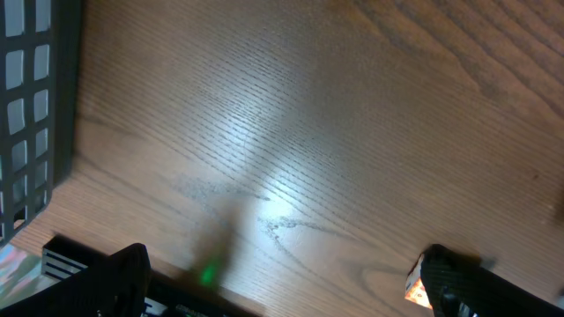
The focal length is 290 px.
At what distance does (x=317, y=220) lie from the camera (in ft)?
1.011

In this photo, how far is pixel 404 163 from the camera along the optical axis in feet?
0.866

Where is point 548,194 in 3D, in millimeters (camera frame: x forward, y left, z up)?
(258, -241, -32)

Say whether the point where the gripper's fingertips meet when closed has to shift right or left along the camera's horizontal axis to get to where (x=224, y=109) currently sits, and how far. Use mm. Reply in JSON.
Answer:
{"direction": "left", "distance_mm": 54}

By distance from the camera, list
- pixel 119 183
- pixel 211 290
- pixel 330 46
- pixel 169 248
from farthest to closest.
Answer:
pixel 211 290
pixel 169 248
pixel 119 183
pixel 330 46

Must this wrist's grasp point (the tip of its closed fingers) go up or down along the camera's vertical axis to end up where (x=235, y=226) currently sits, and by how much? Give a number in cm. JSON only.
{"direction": "down", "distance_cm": 4.4}

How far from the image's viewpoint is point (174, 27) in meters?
0.236

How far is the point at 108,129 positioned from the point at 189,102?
97mm

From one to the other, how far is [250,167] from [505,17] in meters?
0.237

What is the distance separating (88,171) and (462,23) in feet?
1.266

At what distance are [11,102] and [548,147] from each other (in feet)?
1.349

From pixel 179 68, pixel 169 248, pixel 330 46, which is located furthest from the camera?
pixel 169 248

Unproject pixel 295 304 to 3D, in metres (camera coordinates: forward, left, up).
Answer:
(0.376, -0.015, -0.192)

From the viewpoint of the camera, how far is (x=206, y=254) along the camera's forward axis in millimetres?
357

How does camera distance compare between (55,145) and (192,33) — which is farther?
(55,145)

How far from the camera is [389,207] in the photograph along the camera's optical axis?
28.8 centimetres

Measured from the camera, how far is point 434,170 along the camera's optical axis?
0.862 feet

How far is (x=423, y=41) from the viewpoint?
8.50 inches

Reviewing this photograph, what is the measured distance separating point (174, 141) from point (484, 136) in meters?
0.284

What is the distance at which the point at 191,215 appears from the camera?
0.329m

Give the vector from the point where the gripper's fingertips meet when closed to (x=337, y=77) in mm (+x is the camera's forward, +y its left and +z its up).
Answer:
(141, -45, 102)

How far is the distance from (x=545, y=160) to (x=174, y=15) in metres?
0.337

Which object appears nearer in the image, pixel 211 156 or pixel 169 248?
pixel 211 156

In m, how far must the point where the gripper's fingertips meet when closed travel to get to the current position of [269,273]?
0.284

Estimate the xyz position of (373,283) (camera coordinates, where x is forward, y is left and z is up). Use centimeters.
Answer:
(34.0, -10.6, -14.8)

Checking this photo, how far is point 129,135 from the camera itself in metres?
0.290
